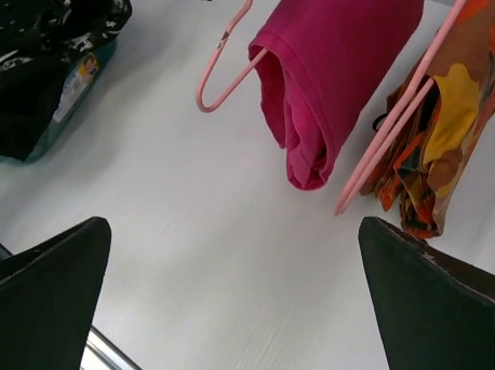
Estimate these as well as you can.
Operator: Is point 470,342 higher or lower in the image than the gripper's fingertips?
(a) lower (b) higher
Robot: a
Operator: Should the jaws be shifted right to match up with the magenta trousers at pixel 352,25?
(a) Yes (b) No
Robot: a
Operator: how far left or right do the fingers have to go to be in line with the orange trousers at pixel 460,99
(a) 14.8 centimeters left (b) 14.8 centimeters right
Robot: b
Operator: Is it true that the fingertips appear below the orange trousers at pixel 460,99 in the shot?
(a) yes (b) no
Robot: a
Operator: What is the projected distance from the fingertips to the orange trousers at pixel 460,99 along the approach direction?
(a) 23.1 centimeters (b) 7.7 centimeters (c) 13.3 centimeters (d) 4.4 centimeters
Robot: c
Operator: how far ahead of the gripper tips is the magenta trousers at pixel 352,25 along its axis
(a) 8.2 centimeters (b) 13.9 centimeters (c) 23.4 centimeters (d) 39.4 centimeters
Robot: c
